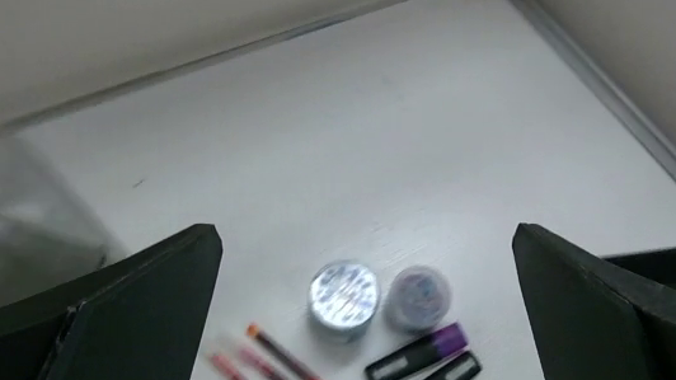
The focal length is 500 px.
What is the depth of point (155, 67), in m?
0.631
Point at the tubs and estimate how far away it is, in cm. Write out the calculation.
Location: (343, 296)
Endpoints: (325, 334), (360, 264)
Span in pixels = sqrt((360 - 325)^2 + (334 - 264)^2) = 78 px
Actual span: about 7.1 cm
Distance = focal length * actual span / span in pixels = 500 * 7.1 / 78 = 45.5 cm
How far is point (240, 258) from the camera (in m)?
0.523
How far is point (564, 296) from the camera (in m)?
0.111
